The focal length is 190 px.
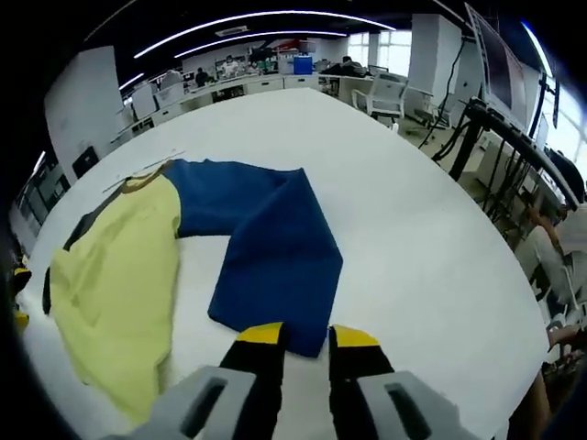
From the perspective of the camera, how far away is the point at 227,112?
0.52 meters

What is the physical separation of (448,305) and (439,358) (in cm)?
4.7

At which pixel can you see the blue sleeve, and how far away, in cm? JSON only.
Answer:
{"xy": [274, 247], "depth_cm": 15.4}

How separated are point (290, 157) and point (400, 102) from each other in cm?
228.2

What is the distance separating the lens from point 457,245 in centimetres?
15.9

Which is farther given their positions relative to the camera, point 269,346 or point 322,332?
point 322,332

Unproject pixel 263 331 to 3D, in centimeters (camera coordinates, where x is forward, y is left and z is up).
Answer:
(9.2, 2.0, -5.0)

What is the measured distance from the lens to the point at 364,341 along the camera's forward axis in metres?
0.08

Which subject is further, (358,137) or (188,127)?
(188,127)

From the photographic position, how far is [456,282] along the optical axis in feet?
0.44

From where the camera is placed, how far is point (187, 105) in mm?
1617

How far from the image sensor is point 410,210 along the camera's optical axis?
0.19 metres

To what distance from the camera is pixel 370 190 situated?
215mm

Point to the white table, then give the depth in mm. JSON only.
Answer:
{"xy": [432, 238], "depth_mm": 166}

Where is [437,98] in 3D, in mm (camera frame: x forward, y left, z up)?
(2143, -2386, 2438)

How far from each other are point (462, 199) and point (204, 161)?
1.330 feet

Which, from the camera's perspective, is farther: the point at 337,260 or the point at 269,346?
the point at 337,260

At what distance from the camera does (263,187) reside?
217 mm

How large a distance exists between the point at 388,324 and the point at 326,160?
0.22 meters
